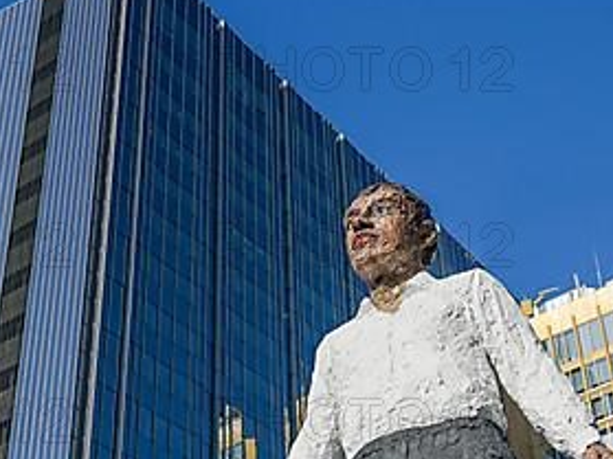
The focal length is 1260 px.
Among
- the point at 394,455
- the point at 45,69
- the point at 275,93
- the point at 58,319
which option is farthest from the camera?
the point at 275,93

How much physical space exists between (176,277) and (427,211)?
48499 mm

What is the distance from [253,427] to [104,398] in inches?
341

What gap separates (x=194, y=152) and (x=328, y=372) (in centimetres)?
5418

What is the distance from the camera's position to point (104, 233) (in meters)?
49.9

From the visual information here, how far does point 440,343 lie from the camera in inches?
172

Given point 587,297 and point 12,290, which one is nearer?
point 12,290

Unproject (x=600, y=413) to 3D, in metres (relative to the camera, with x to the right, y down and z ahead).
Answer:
(15.39, 9.65, 64.54)

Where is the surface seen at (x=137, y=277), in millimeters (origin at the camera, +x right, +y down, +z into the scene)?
(-6598, 1917, 50221)

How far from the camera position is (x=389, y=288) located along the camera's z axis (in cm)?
468

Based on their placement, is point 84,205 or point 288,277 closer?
point 84,205

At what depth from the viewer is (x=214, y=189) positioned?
2306 inches

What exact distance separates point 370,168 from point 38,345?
3198 cm

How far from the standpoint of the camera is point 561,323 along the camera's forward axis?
227 feet

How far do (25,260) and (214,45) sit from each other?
59.1 feet

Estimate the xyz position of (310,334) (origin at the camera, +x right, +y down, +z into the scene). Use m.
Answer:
(0.21, 4.98, 59.60)

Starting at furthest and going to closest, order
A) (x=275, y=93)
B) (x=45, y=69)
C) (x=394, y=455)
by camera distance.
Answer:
(x=275, y=93)
(x=45, y=69)
(x=394, y=455)

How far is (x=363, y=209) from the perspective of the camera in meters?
4.76

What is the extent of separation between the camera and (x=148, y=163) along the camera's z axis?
178ft

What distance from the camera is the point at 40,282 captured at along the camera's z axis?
164 ft

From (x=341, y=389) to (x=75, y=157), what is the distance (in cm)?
4941

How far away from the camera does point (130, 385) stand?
46.7 m
